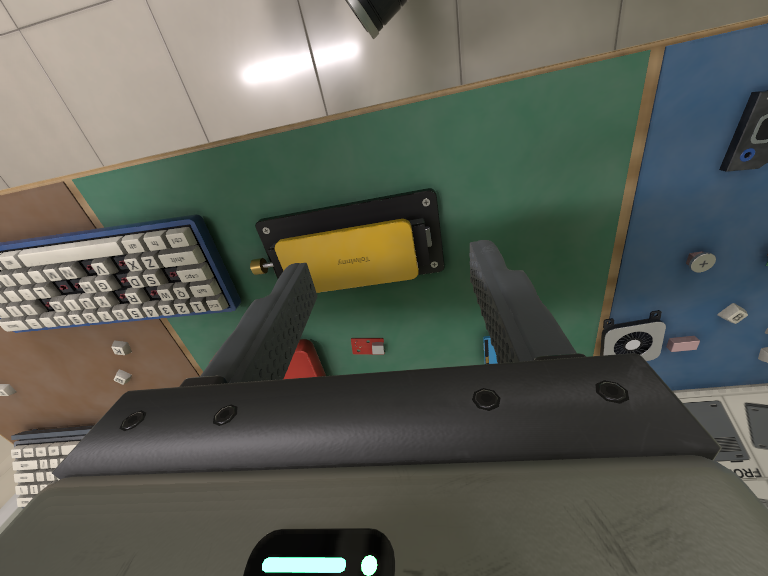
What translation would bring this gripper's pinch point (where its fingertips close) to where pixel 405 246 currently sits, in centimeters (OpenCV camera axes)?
(1.7, -2.8, 13.0)

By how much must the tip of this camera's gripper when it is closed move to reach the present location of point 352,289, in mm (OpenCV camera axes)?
(-37, 10, 202)

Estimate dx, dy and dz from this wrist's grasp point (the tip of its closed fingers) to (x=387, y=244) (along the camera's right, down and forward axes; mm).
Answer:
(1, -30, 130)

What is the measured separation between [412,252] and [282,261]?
12.0 centimetres

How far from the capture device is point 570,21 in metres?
0.833

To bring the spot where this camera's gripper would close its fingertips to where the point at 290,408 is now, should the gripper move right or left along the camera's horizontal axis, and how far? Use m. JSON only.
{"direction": "left", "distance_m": 0.020}

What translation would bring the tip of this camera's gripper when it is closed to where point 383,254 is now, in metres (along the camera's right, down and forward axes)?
(-0.003, -0.022, 0.135)

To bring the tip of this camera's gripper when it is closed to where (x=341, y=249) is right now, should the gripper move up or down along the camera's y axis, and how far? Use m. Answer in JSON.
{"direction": "up", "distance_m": 0.026}

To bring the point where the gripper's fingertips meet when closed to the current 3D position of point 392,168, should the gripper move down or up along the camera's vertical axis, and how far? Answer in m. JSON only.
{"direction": "up", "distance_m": 0.097}

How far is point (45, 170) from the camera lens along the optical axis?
112.3 centimetres

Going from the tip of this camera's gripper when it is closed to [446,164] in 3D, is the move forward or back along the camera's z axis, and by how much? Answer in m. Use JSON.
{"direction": "forward", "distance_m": 0.127}

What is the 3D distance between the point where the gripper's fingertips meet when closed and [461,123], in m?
0.178

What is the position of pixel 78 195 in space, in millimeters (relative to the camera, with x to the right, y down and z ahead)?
(-301, -91, 316)

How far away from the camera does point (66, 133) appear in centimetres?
105.3

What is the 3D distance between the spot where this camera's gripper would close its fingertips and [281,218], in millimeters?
192

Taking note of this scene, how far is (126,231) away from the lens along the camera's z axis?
31.4cm

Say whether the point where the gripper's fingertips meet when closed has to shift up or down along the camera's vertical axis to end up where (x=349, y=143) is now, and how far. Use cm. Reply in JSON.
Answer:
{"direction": "up", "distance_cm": 11.5}

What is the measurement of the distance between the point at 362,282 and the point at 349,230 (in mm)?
53

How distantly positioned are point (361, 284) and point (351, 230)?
55 mm

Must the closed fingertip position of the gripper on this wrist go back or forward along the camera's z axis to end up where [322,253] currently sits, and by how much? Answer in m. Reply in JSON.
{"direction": "forward", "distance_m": 0.138}
